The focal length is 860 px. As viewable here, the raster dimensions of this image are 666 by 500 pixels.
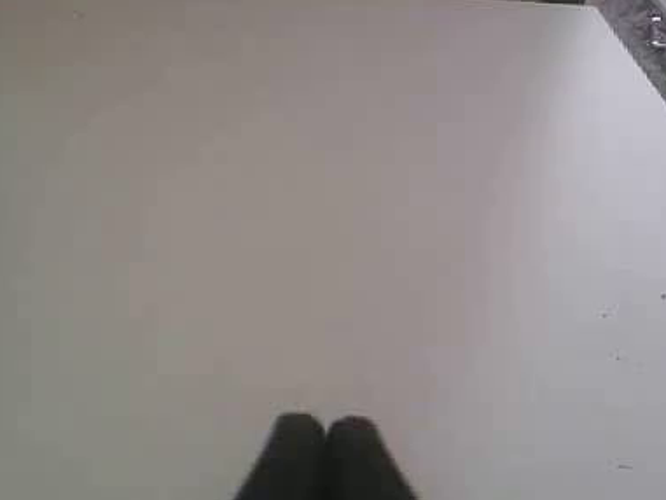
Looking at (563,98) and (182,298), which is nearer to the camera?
(182,298)

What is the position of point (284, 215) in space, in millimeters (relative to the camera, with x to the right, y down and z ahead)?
(-25, -17, 439)

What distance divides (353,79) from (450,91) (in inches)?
2.56

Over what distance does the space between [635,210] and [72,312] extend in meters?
0.301

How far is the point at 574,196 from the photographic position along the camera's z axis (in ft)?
1.580

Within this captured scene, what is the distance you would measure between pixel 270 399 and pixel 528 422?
0.333ft

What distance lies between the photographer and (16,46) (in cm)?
56.8

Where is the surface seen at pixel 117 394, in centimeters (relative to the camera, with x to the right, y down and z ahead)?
(-8.2, 5.5, 32.7)

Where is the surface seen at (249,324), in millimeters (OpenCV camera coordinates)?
(-36, 32, 368)

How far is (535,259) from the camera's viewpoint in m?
0.430

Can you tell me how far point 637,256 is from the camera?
439 millimetres

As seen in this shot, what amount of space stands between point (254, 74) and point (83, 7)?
0.156 metres

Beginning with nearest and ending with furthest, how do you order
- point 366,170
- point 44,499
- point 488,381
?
1. point 44,499
2. point 488,381
3. point 366,170

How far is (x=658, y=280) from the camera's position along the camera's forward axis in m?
0.424

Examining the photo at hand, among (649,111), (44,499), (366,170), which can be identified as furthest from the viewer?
(649,111)

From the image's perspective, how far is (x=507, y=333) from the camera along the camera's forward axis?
382mm

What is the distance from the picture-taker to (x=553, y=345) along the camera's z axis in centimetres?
37.8

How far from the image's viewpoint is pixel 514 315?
39.1 cm

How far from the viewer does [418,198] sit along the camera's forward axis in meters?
0.466

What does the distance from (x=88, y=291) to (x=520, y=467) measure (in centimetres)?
19.4

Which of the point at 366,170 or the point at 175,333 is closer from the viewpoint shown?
the point at 175,333

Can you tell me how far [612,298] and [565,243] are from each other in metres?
0.045

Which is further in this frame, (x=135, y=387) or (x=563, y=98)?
(x=563, y=98)
